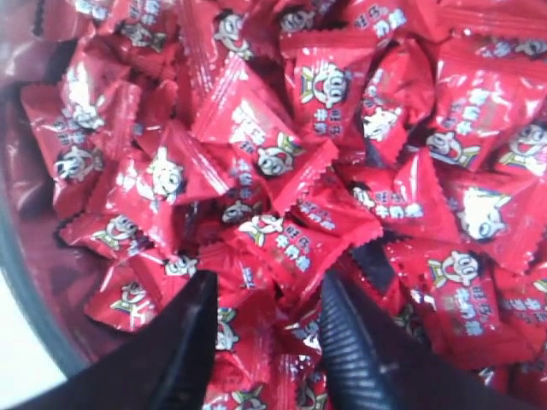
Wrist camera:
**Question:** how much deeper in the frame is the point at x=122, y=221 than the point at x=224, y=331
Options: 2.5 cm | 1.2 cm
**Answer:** 2.5 cm

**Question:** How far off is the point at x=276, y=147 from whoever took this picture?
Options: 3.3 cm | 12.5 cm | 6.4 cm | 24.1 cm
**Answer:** 12.5 cm

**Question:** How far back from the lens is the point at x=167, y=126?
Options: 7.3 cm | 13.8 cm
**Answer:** 13.8 cm

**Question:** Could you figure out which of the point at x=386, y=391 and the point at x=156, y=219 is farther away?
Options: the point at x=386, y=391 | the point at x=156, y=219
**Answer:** the point at x=156, y=219

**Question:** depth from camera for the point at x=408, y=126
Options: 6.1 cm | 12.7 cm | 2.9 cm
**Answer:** 12.7 cm

